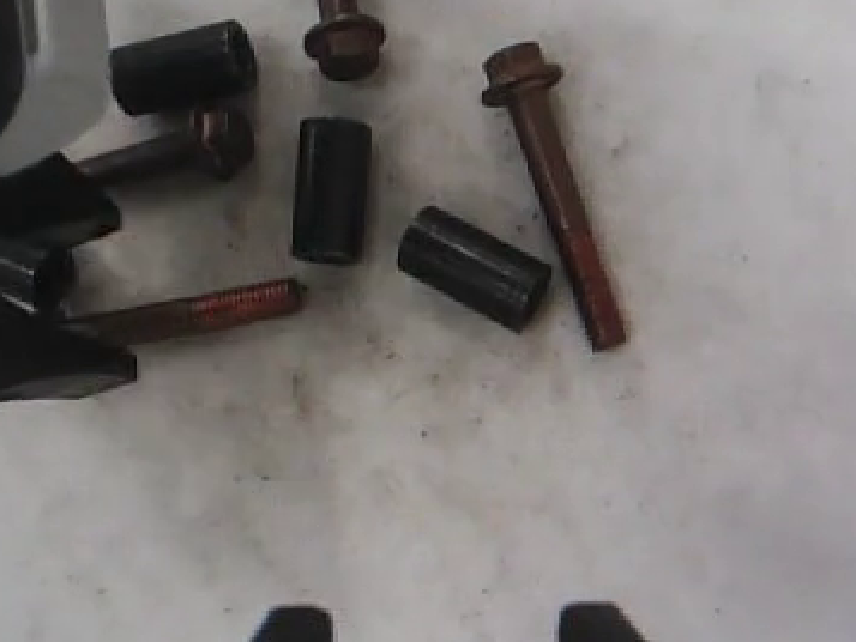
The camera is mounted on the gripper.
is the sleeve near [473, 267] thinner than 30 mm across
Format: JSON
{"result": true}
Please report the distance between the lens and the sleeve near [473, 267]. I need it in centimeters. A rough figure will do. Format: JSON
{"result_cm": 28}
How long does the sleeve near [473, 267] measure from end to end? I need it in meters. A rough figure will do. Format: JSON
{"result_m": 0.04}
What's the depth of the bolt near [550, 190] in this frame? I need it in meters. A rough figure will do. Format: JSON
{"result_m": 0.28}
